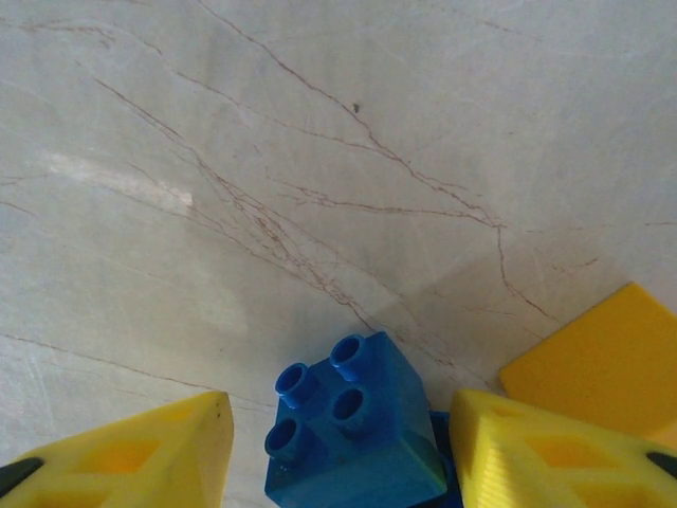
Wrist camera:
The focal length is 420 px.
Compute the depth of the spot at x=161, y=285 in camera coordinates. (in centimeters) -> 10 cm
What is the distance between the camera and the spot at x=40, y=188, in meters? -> 0.09 m
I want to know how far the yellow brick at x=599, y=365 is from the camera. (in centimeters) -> 9 cm
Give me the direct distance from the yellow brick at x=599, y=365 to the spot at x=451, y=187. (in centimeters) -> 5 cm
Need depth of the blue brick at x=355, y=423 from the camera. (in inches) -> 3 in
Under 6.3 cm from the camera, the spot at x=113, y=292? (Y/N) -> N
